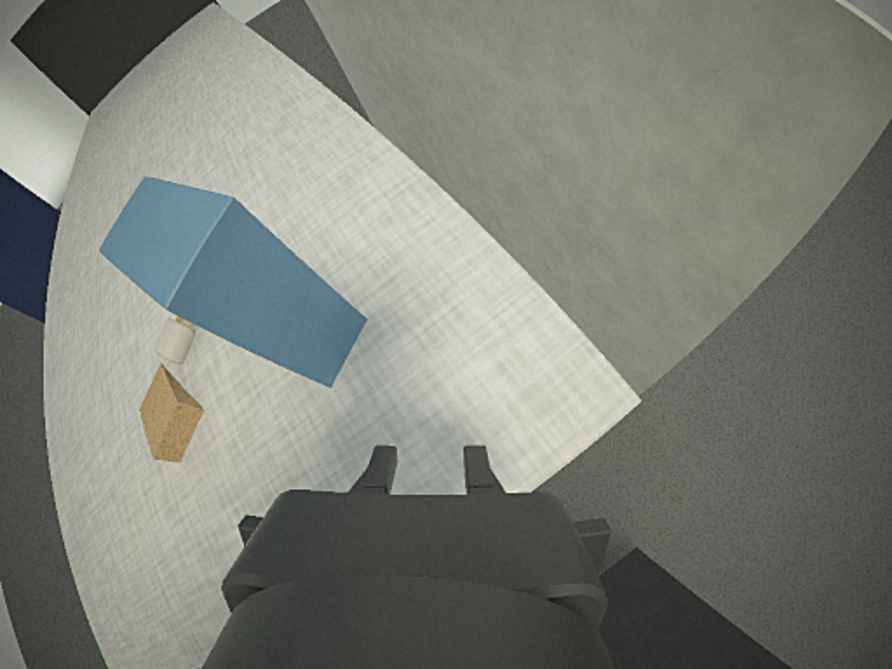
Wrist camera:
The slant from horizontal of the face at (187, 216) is 0°.
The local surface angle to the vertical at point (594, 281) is 0°.
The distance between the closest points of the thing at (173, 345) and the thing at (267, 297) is 4.1 cm.
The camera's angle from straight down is 24°.
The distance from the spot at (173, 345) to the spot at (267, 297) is 15.4 cm.
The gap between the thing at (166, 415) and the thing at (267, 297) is 6.0 cm.
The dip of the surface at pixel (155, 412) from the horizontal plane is 19°.
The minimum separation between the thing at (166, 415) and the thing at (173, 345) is 1.0 cm.
